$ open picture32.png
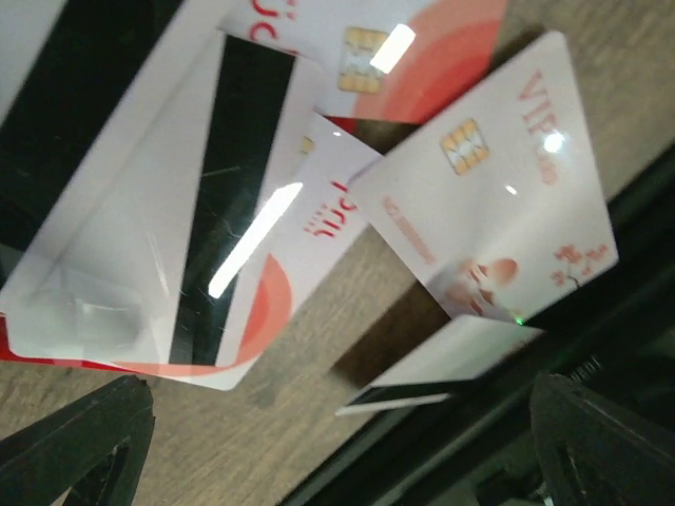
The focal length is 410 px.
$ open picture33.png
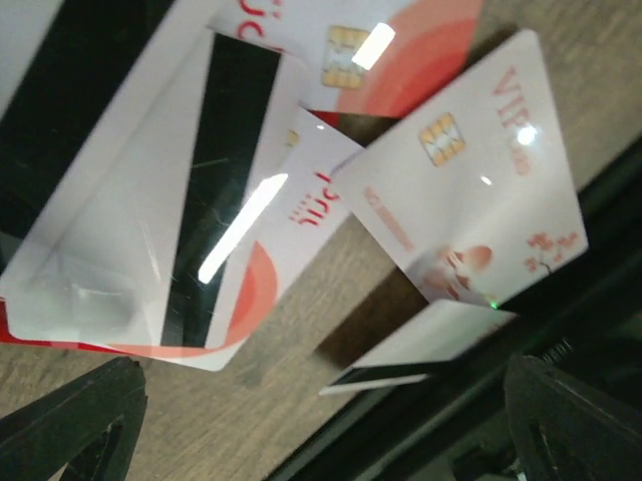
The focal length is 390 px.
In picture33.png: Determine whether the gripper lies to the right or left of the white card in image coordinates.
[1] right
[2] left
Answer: 2
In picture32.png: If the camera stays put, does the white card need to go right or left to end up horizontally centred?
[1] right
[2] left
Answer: 2
